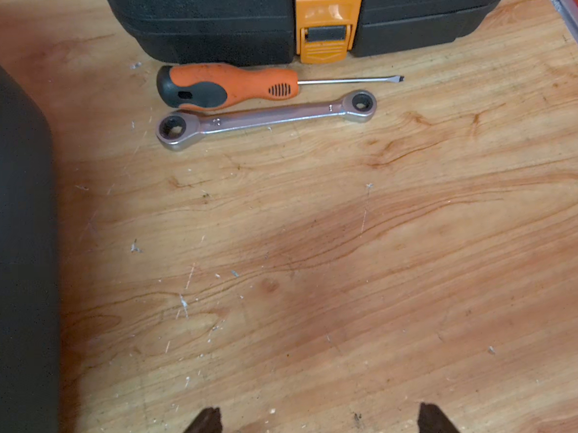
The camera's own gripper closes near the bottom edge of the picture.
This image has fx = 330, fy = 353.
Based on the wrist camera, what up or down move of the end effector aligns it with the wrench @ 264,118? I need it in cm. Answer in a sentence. Nudge it 5.8 centimeters up.
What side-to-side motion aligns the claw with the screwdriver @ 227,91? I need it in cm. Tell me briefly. About 5.9 centimeters to the left, I think.
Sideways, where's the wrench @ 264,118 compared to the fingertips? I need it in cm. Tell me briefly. About 3.9 centimeters to the left.
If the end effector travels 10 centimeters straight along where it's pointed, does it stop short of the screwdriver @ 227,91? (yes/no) Yes
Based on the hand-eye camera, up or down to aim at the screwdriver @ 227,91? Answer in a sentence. Nudge it up.
